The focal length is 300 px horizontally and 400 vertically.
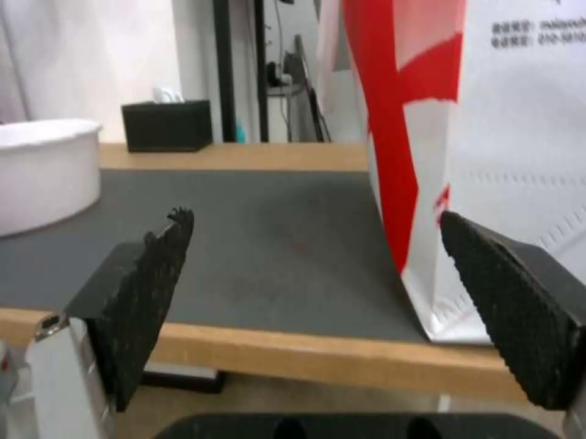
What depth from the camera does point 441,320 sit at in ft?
0.81

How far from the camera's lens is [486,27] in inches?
7.44

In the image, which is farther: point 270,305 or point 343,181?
point 343,181

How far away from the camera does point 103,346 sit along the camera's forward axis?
0.245ft

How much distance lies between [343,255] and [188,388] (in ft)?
3.55

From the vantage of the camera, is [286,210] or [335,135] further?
[335,135]

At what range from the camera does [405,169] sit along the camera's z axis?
0.794ft

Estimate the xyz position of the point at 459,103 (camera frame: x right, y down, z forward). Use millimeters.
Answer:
(111, -58, 201)

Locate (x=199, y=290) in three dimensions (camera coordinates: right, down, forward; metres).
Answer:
(-0.100, 0.056, 0.310)

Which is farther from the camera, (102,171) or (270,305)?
(102,171)

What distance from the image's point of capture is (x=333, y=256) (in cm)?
36.4

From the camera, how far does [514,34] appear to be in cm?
18.6

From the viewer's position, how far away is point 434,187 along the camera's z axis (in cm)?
22.2

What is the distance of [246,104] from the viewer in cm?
144.0

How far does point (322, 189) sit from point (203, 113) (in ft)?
1.52

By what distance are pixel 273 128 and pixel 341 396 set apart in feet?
4.29

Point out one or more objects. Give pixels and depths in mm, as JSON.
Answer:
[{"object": "bag", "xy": [488, 139], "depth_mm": 204}, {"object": "bowl", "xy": [46, 170], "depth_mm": 395}]

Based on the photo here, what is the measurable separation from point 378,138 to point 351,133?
9.647 ft
